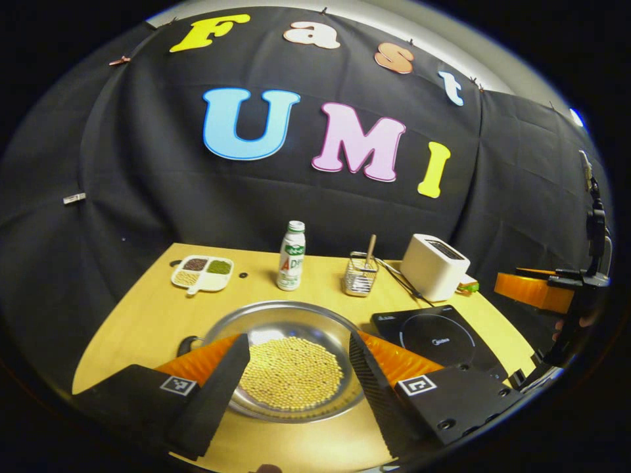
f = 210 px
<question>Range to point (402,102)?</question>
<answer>0.683 meters.</answer>
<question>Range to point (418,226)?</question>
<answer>0.934 meters.</answer>
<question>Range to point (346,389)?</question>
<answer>0.269 meters.</answer>
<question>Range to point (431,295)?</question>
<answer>0.552 meters.</answer>
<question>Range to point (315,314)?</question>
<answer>0.392 meters.</answer>
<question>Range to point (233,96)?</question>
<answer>0.537 meters.</answer>
